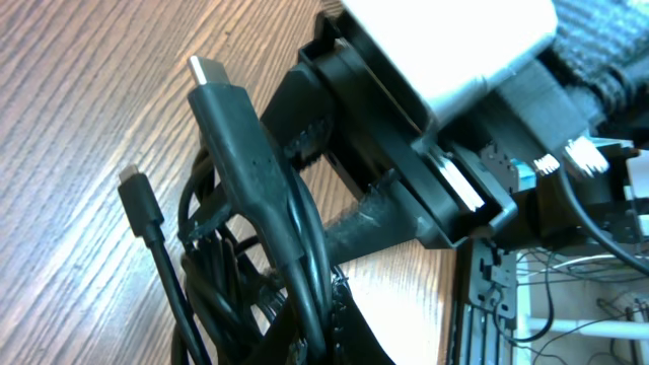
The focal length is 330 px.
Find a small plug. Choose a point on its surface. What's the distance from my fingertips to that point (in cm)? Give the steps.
Where the fingertips would meet: pixel (322, 299), depth ≈ 9.5 cm
Small plug: pixel (145, 217), depth ≈ 12.3 cm
Ahead = object depth − fingertip depth = 12.3 − 9.5 = 2.8 cm
Right of the fingertips ≈ -6.6 cm
Down from the fingertips ≈ -2.1 cm
Distance = √(ahead² + right² + down²) = √(2.8² + (-6.6)² + (-2.1)²) = 7.5 cm
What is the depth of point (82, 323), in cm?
23.0
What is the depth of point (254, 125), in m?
0.086
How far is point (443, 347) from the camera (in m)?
0.346
